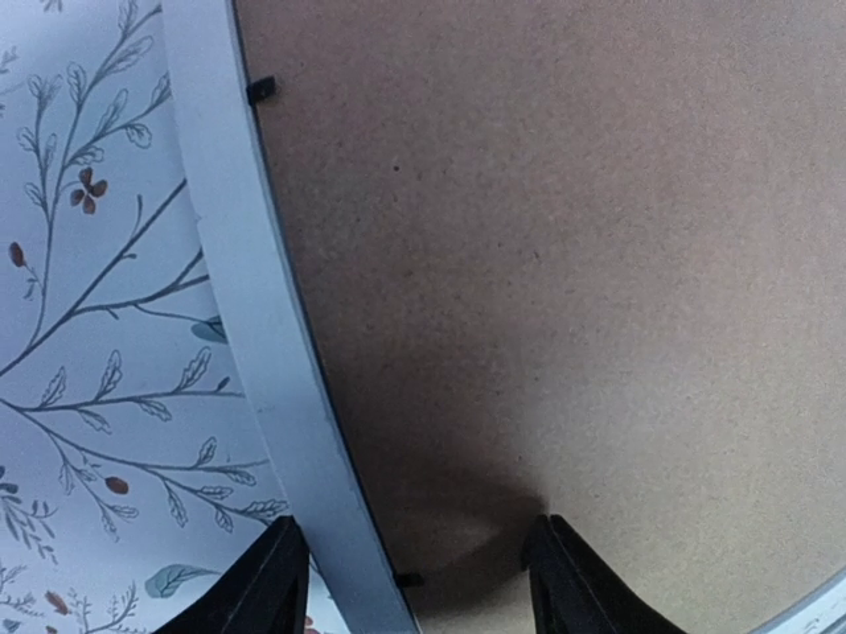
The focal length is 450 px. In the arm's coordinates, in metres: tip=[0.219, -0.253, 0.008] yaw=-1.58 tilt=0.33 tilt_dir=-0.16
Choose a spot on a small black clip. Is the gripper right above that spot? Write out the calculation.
Small black clip: at (262, 89)
Where the gripper would land: (420, 532)
Error right in the image ≈ -0.032 m
Error up in the image ≈ 0.098 m
Image right, in the arm's axes = (cos(yaw), sin(yaw)) = (cos(-1.58), sin(-1.58)) = (-0.009, -1.000)
Image up, in the arm's axes = (-sin(yaw), cos(yaw)) = (1.000, -0.009)
Move = error right × image right + error up × image up = -0.032 × (-0.009, -1.000) + 0.098 × (1.000, -0.009) = (0.098, 0.031) m
Goal = tip + move = (0.219, -0.253) + (0.098, 0.031) = (0.317, -0.222) m
Length of the move = √(0.098² + 0.031²) = 0.103 m
Lined up (within 0.02 m)? 0.103 ≥ 0.02, so no
